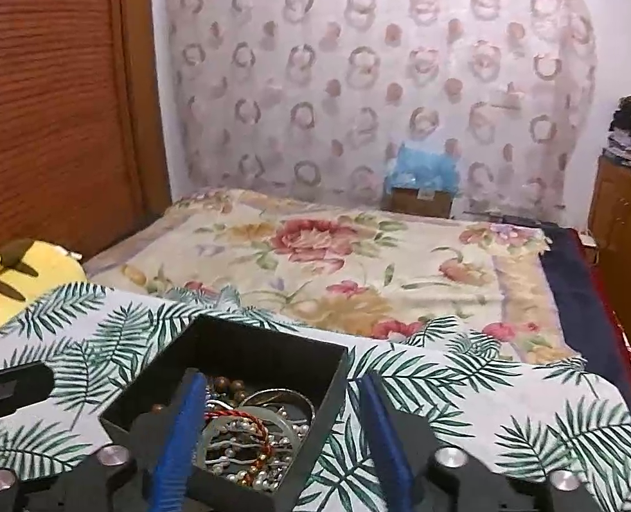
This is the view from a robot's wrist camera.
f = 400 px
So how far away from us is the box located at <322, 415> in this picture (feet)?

around 0.8 ft

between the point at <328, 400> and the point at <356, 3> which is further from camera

the point at <356, 3>

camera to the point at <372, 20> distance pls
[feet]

around 5.7 ft

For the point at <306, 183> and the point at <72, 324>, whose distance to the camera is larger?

the point at <306, 183>

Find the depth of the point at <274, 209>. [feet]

around 4.8 ft

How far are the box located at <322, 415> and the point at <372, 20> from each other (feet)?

around 6.6 ft

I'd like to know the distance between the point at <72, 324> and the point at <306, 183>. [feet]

around 6.2 ft

